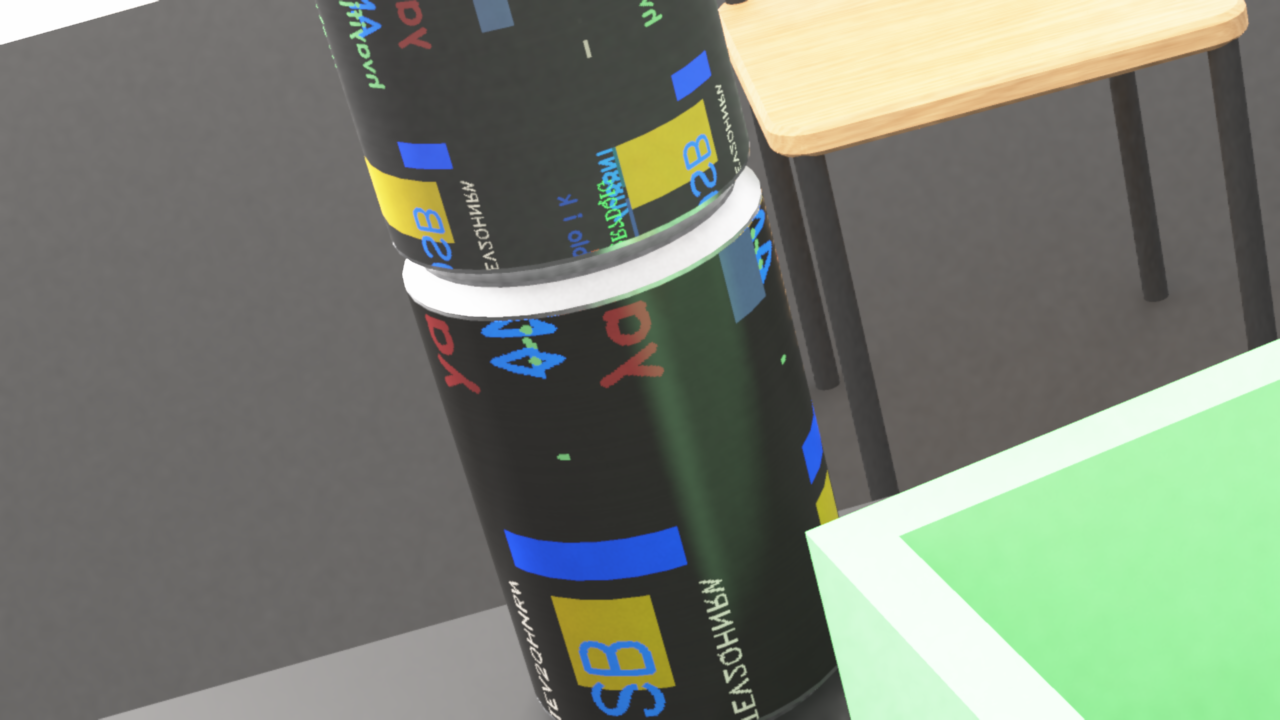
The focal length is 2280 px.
### Work out how much farther point (x=241, y=121) lies from the camera than point (x=376, y=239) does.
Looks like 0.63 meters.

### Need to know the nearer one: the can at (x=645, y=471) or point (x=988, y=189).
Closer: the can at (x=645, y=471)

### Estimate depth: point (x=1047, y=127).
Approximately 3.04 meters.

### Which is nearer to the camera, would you say: point (x=1023, y=195) or point (x=108, y=149)?
It looks like point (x=1023, y=195) is nearer.

### How far off is point (x=348, y=146) from whoever took this picture?
I'd estimate 3.65 meters.

### Give an estimate of the distance between point (x=241, y=121) and the can at (x=645, y=471).
approx 3.55 meters

### I'm wondering how far point (x=1047, y=127) is from point (x=348, y=146).
It comes to 1.18 meters.

